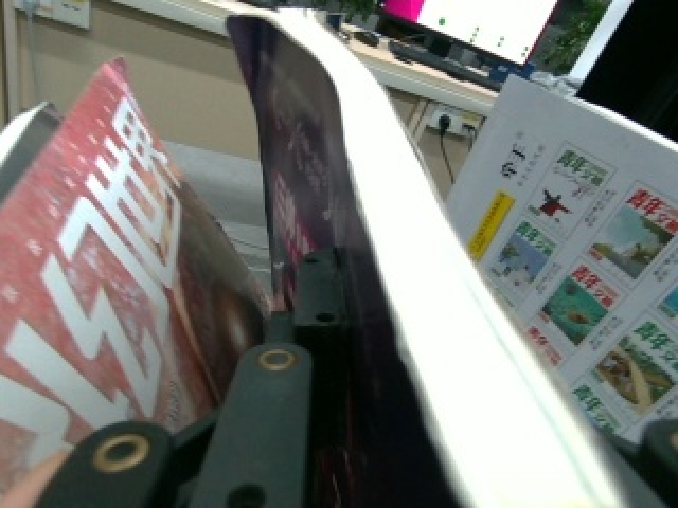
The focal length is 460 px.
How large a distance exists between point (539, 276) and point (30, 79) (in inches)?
57.37

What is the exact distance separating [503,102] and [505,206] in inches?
1.91

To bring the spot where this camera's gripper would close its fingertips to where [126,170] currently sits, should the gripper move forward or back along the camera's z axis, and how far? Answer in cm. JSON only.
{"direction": "forward", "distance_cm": 2.9}

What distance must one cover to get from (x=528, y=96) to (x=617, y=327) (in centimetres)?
10.5

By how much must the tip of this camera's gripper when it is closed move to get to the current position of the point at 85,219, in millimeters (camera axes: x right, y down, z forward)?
(-64, -16, -9)

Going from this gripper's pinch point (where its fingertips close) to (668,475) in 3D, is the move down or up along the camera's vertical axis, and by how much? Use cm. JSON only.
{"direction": "down", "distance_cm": 2.1}

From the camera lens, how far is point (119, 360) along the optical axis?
10.5 centimetres

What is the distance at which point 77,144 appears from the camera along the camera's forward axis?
4.43 inches

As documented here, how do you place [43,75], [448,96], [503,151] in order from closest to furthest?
[503,151] → [43,75] → [448,96]

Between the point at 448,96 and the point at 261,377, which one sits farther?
the point at 448,96

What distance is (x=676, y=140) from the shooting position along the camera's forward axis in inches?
45.56

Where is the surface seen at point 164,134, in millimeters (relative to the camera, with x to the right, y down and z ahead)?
(-537, -367, 1385)

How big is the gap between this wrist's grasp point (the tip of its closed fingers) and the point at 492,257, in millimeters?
137

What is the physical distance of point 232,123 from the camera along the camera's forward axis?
140.0 centimetres

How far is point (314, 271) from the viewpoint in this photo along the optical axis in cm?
10.7

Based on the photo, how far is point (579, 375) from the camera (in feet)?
0.627

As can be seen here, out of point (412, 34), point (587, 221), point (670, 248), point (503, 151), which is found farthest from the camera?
point (412, 34)

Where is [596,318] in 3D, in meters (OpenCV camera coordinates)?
(0.103, 0.026, 0.187)

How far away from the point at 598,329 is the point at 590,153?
2.79 inches

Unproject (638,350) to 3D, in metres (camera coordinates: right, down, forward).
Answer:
(0.110, 0.035, 0.172)

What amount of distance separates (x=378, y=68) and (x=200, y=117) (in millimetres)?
553

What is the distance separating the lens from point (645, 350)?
0.170 metres

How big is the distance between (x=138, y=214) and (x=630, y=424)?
18.7 cm

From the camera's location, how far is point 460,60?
70.18 inches

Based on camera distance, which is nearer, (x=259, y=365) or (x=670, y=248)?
(x=259, y=365)

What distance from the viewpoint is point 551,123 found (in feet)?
0.658

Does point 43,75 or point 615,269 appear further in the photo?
point 43,75
